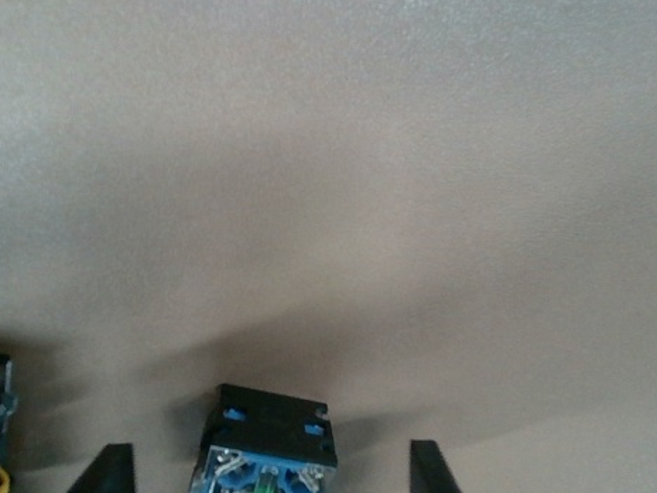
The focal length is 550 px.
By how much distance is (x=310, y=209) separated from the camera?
144 mm

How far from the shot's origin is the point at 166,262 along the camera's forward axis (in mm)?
145

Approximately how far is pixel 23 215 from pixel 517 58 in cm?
13.1

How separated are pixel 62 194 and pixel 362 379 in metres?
0.10

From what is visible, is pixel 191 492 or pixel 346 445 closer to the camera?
pixel 191 492

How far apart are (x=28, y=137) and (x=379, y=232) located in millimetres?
92

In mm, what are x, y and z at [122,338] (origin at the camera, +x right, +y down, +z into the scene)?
(-58, 26, 151)

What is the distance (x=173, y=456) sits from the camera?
0.539 ft

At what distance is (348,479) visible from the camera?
17.3 cm

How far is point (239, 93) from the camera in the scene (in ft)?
0.44

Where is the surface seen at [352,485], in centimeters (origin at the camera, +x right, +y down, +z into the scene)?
(0.8, 7.6, 17.3)

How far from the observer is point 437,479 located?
13.1 cm

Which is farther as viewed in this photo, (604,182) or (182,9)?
(604,182)

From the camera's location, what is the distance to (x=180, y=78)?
13.1 centimetres

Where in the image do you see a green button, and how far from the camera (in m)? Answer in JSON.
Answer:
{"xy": [262, 490], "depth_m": 0.140}

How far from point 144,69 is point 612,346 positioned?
0.15m

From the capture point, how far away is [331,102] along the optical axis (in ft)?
0.45
